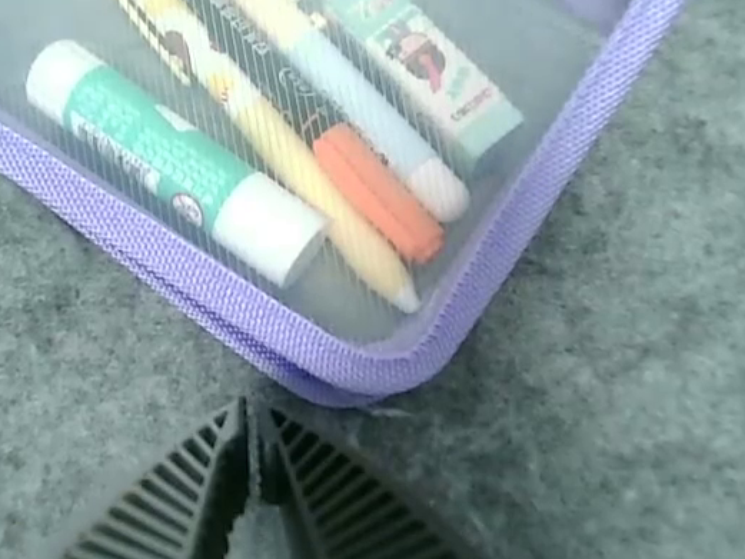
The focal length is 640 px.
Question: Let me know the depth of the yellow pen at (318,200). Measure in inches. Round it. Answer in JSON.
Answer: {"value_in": 7}

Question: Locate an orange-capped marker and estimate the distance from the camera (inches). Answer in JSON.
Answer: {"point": [382, 190], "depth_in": 7}

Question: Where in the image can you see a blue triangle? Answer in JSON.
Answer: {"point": null}

